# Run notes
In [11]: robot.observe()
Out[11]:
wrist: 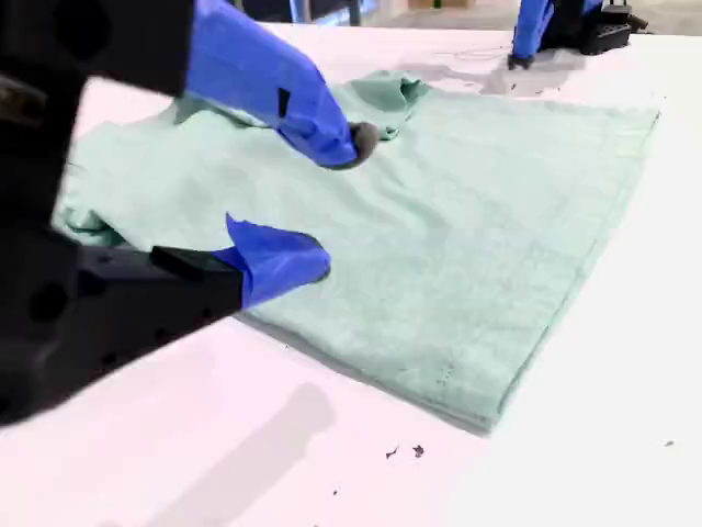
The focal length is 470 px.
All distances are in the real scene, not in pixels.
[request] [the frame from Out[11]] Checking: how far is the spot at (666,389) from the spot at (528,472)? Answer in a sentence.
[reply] Going straight from the spot at (666,389) to the spot at (528,472) covers 5.9 cm.
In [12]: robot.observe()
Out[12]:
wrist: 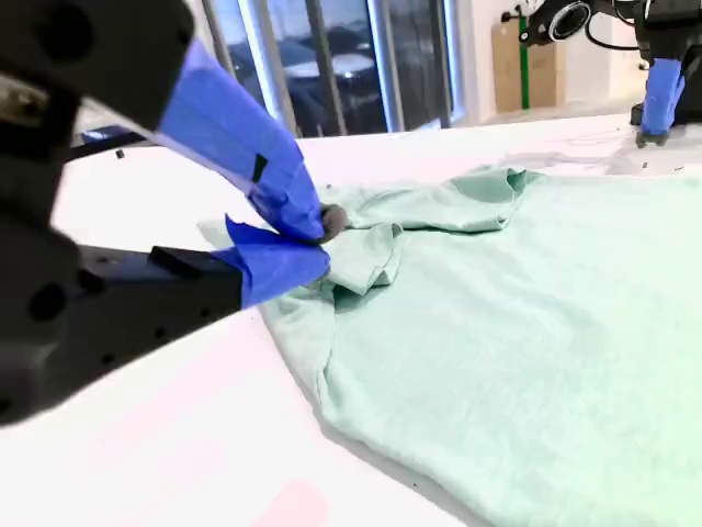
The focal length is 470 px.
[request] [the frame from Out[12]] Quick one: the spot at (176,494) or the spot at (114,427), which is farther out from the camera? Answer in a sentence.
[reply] Of the pair the spot at (114,427) and the spot at (176,494), the one farther out is the spot at (114,427).
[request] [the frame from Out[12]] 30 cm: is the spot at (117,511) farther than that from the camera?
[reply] No.
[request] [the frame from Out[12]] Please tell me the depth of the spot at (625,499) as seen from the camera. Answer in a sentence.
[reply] Seen from the camera, the spot at (625,499) lies at a depth of 11.6 cm.
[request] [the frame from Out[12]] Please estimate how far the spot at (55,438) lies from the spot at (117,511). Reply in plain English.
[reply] Straight-line distance, the spot at (55,438) to the spot at (117,511): 5.4 cm.
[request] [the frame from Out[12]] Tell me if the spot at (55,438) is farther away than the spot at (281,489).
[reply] Yes.
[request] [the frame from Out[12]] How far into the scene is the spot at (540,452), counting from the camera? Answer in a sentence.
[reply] The estimated depth of the spot at (540,452) from the camera is 13.1 cm.
